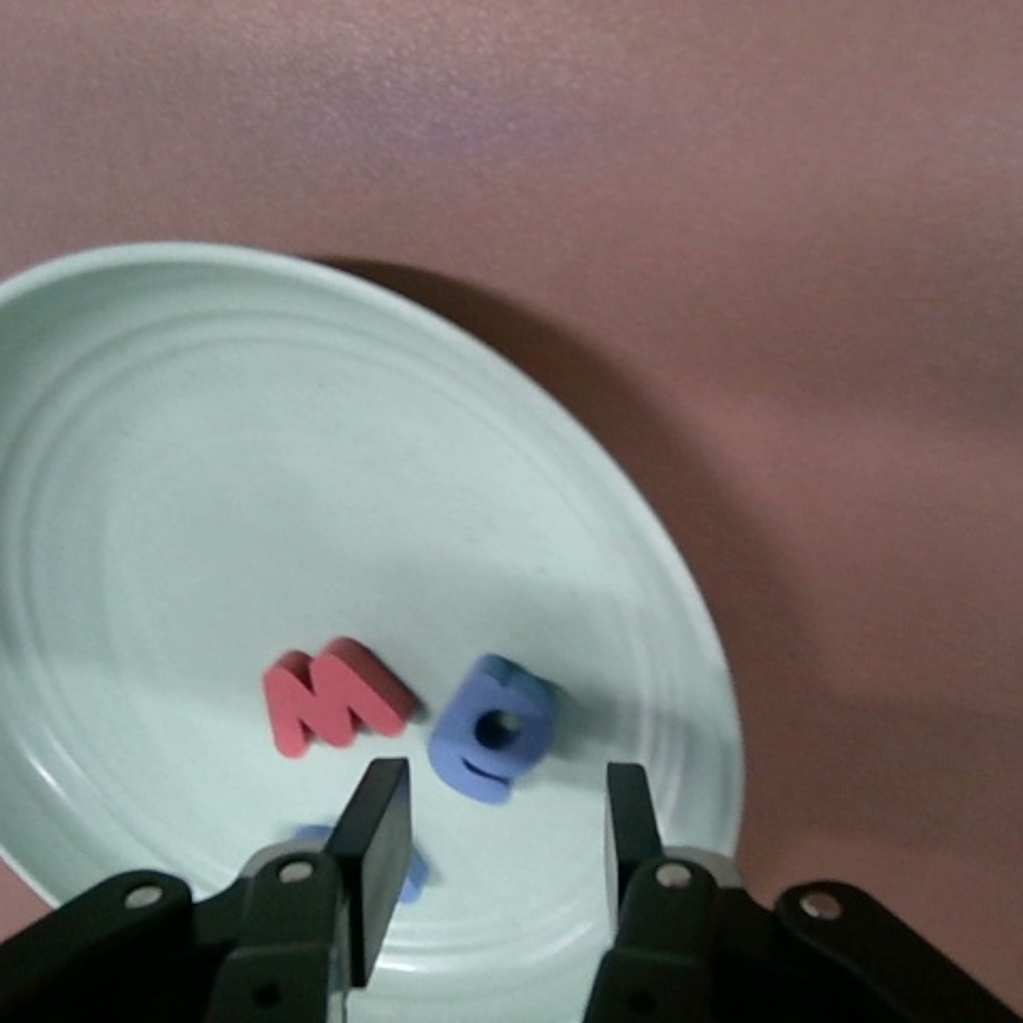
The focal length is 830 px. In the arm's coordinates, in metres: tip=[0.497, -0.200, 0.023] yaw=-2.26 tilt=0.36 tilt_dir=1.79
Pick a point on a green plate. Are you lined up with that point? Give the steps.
Green plate: at (190, 536)
Where the gripper would land: (527, 776)
Offset right in the picture ≈ -0.081 m
Offset up in the picture ≈ 0.047 m
Picture right, in the arm's axes = (cos(yaw), sin(yaw)) = (cos(-2.26), sin(-2.26)) = (-0.636, -0.772)
Picture up, in the arm's axes = (-sin(yaw), cos(yaw)) = (0.772, -0.636)
Move = offset right × picture right + offset up × picture up = -0.081 × (-0.636, -0.772) + 0.047 × (0.772, -0.636) = (0.088, 0.033) m
Goal = tip + move = (0.497, -0.200) + (0.088, 0.033) = (0.585, -0.167) m
Length of the move = √(0.088² + 0.033²) = 0.094 m
Lined up (within 0.02 m)? 0.094 ≥ 0.02, so no
